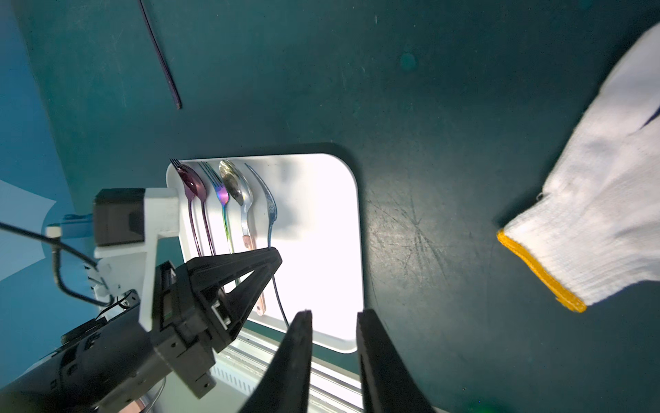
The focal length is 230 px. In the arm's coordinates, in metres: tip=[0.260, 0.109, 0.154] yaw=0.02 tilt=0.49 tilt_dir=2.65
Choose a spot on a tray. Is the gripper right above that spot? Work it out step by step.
Tray: at (310, 181)
Spot straight below the gripper: (399, 224)
Offset right in the picture ≈ -0.095 m
Offset up in the picture ≈ 0.032 m
Picture right, in the arm's axes = (cos(yaw), sin(yaw)) = (cos(0.02), sin(0.02)) = (1.000, 0.020)
Picture up, in the arm's axes = (-sin(yaw), cos(yaw)) = (-0.020, 1.000)
Move = offset right * picture right + offset up * picture up = -0.095 * (1.000, 0.020) + 0.032 * (-0.020, 1.000) = (-0.096, 0.030) m
Target = tip + move = (0.260, 0.109) + (-0.096, 0.030) = (0.164, 0.139) m
Distance to move = sqrt((-0.096)^2 + 0.030^2) = 0.101 m
Lined up (within 0.02 m)? 0.101 >= 0.02, so no
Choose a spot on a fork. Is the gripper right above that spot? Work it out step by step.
Fork: at (221, 191)
Spot straight below the gripper: (399, 224)
Offset right in the picture ≈ -0.233 m
Offset up in the picture ≈ 0.011 m
Picture right, in the arm's axes = (cos(yaw), sin(yaw)) = (cos(0.02), sin(0.02)) = (1.000, 0.020)
Picture up, in the arm's axes = (-sin(yaw), cos(yaw)) = (-0.020, 1.000)
Move = offset right * picture right + offset up * picture up = -0.233 * (1.000, 0.020) + 0.011 * (-0.020, 1.000) = (-0.233, 0.006) m
Target = tip + move = (0.260, 0.109) + (-0.233, 0.006) = (0.027, 0.115) m
Distance to move = sqrt((-0.233)^2 + 0.006^2) = 0.233 m
Lined up (within 0.02 m)? 0.233 >= 0.02, so no
